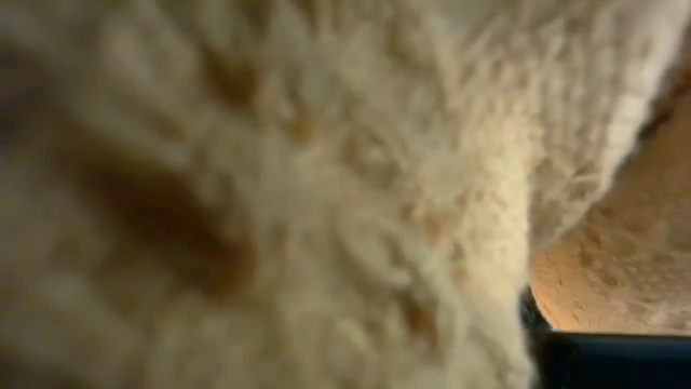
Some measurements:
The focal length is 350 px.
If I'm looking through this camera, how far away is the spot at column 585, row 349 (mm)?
35 mm

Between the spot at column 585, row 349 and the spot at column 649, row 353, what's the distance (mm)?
6 mm

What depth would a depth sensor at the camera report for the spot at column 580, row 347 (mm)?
35 mm

